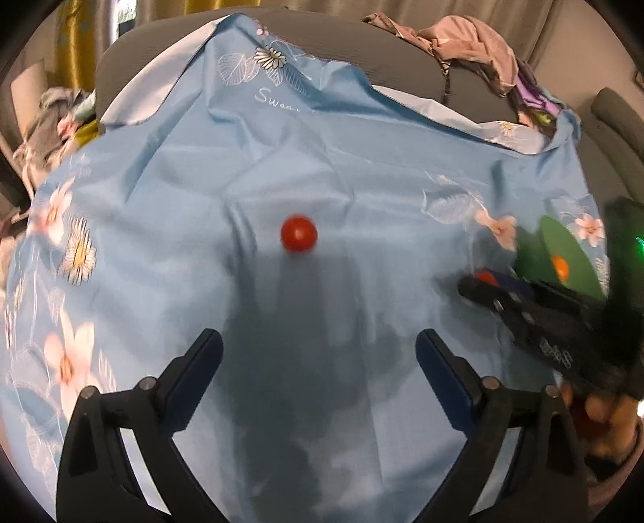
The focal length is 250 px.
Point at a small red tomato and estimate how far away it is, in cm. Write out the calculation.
Position in the image: (298, 235)
Edge pixels: (280, 233), (317, 233)
Size in the image = 317 − 280 = 37 px
Real size ≈ 3.0 cm
Distance from the camera = focal length × real size / size in the image = 250 × 3.0 / 37 = 20.3 cm
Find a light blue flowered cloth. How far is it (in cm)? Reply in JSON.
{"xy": [151, 242], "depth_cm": 16.2}
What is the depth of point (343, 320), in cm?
18.7
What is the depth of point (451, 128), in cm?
44.2
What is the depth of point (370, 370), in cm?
16.9
